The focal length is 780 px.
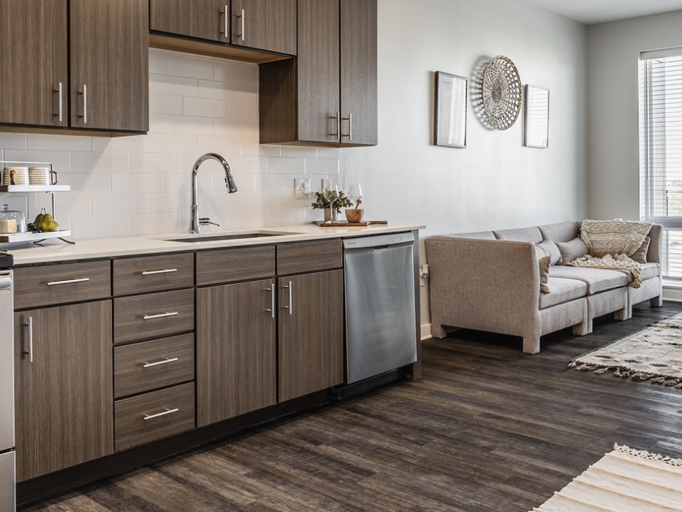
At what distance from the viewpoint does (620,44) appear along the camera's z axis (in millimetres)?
7292

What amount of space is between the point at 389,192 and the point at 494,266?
83cm

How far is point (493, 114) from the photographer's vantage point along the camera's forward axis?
6074 millimetres

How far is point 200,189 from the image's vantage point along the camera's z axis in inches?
151

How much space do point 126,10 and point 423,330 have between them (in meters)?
3.06

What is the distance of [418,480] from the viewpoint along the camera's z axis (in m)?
2.78

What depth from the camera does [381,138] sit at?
16.4 feet

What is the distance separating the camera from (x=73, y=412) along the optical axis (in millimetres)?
2687

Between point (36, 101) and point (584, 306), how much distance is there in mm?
3928

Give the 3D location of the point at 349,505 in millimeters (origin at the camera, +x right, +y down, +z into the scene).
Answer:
(27, 818, 2570)

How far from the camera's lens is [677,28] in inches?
273

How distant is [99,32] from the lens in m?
3.00

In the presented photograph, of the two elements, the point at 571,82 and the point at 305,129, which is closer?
the point at 305,129

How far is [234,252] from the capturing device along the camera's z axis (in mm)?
3207

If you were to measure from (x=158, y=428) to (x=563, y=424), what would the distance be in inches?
67.9

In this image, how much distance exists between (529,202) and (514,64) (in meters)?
1.18

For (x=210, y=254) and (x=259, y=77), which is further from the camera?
(x=259, y=77)

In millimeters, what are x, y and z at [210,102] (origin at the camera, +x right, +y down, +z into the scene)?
(-643, -756, 3846)

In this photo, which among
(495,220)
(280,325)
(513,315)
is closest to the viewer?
(280,325)

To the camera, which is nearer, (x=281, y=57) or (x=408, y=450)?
(x=408, y=450)

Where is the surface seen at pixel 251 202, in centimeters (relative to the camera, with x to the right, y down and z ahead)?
(-47, -28, 413)

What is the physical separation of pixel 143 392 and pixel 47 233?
685 mm

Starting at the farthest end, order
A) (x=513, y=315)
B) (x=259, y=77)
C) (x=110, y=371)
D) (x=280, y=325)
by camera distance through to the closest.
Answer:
(x=513, y=315), (x=259, y=77), (x=280, y=325), (x=110, y=371)
